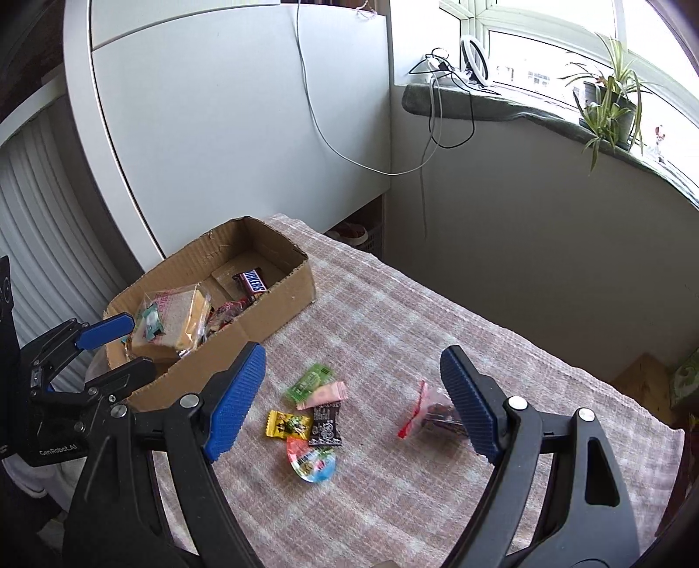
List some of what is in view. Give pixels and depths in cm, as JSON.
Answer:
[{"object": "brown cardboard box", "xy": [279, 311], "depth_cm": 28.0}]

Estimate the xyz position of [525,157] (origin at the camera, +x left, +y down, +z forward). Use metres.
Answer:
(-0.374, -0.254, 0.446)

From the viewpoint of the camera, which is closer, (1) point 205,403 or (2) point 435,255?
(1) point 205,403

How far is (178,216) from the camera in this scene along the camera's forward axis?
1.135 feet

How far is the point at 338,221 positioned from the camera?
2.192 ft

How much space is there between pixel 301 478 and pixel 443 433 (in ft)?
0.418

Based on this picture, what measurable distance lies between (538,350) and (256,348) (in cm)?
30.0

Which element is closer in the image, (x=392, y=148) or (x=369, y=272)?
(x=369, y=272)

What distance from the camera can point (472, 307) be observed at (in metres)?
0.786

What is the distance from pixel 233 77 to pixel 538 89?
124.3 centimetres

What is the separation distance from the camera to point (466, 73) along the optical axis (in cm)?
71.2

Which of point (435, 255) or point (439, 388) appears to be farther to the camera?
point (435, 255)

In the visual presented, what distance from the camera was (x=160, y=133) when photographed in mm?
263

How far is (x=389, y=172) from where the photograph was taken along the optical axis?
739 millimetres

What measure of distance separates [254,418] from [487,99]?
0.679 m

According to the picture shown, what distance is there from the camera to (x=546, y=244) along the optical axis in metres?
0.508

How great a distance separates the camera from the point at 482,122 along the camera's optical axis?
47.2cm

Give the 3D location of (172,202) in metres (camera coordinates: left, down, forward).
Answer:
(0.267, -0.112, 0.329)
